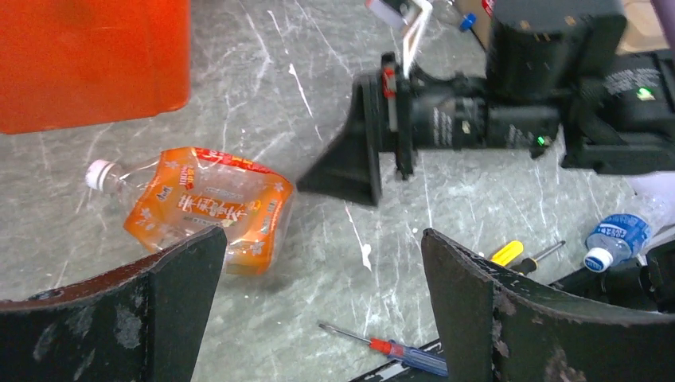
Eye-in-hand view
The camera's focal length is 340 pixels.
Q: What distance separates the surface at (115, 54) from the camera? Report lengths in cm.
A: Approximately 31.4 centimeters
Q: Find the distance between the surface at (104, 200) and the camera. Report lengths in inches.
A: Approximately 14.2 inches
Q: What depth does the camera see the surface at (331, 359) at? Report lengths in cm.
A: Approximately 36.7 centimeters
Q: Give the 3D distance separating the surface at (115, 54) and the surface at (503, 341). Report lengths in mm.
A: Approximately 376 millimeters
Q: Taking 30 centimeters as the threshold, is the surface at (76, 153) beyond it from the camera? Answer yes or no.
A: Yes
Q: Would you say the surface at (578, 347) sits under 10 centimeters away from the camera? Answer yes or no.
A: Yes
